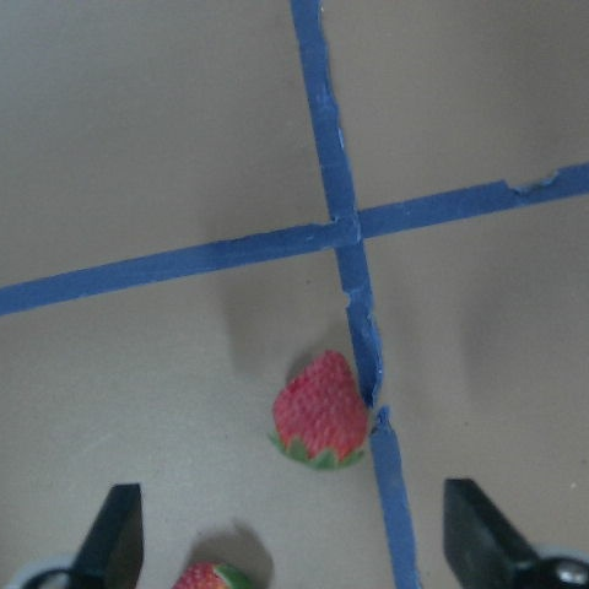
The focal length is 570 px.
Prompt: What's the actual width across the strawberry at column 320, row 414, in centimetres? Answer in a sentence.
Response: It measures about 3.4 cm.

